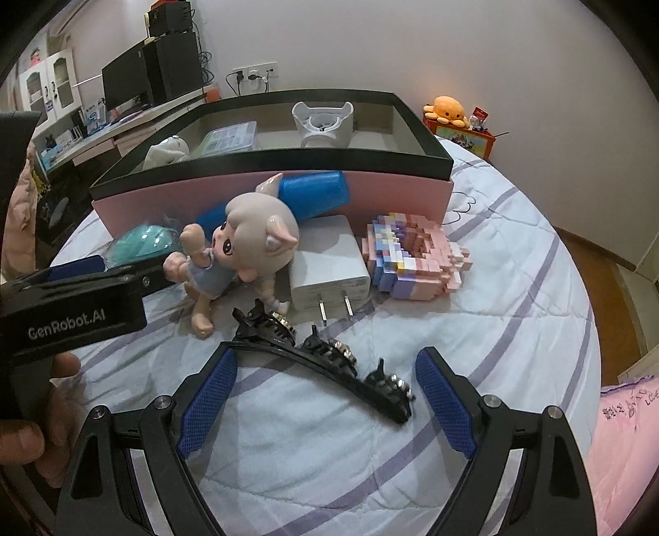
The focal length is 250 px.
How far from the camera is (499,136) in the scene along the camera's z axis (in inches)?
36.72

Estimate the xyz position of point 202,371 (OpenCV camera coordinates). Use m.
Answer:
(-0.047, 0.034, 0.086)

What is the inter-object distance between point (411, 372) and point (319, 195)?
0.311 feet

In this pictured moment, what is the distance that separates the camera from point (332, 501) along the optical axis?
72mm

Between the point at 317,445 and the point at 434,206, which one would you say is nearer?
the point at 317,445

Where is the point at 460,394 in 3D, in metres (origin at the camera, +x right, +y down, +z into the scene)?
(0.047, 0.038, 0.072)

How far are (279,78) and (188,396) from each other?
4.572 feet

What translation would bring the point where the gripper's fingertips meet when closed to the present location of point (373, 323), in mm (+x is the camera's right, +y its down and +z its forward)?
(23, -17, -7)

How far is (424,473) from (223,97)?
62.20 inches

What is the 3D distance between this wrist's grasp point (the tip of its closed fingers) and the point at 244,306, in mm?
49

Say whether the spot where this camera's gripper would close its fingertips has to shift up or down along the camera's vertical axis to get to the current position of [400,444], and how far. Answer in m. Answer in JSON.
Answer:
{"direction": "down", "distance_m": 0.029}

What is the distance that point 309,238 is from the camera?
13.4 cm

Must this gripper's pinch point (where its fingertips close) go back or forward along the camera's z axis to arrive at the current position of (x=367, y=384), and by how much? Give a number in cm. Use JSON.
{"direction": "back", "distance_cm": 3.1}

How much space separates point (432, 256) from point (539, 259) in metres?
0.116

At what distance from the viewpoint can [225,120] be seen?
0.955ft

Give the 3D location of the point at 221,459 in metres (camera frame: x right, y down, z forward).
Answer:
(-0.043, 0.074, 0.082)

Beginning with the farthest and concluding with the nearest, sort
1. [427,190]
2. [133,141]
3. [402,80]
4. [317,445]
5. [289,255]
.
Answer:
[402,80] > [133,141] > [427,190] > [289,255] > [317,445]

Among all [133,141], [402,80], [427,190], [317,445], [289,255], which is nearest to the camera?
[317,445]

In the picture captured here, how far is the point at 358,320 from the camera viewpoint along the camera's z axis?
4.85 inches

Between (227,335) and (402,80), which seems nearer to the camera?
(227,335)

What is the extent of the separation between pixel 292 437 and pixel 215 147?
0.229m

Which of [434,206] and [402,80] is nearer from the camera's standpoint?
[434,206]

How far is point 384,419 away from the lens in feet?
0.306

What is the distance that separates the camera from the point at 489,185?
208 millimetres

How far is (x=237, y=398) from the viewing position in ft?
0.327

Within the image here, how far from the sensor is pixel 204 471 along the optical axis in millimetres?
77

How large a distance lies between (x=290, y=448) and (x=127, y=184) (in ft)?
0.651
